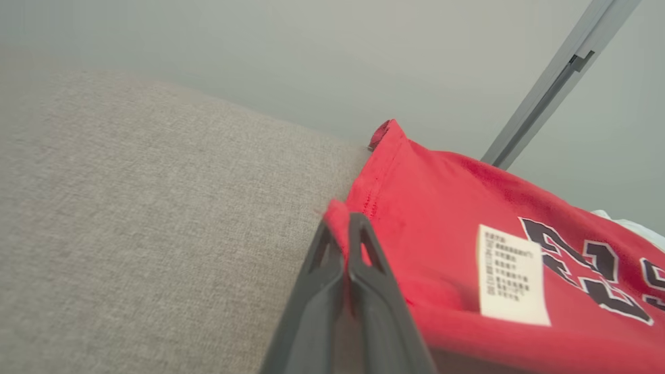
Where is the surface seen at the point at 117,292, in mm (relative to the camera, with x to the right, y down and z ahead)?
(-79, 39, 124)

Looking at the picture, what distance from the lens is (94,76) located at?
0.814ft

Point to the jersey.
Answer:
[528,264]

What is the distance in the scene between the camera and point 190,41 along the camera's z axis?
515mm

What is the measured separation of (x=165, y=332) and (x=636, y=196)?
85.7 cm

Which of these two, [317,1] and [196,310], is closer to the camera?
[196,310]

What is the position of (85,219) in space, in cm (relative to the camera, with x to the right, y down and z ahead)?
(-10.6, 1.4, 14.5)

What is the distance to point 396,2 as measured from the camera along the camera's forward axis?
0.468m

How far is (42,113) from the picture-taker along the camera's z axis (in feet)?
0.645

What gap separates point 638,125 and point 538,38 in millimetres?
271

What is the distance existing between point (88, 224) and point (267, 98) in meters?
0.447

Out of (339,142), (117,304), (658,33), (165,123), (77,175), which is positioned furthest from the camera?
(658,33)

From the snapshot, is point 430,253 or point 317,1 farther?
point 317,1

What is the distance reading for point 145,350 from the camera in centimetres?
11.1

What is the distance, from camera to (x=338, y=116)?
571mm

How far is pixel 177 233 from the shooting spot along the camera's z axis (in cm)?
15.2

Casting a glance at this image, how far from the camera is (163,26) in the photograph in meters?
0.506

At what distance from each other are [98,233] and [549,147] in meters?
0.675
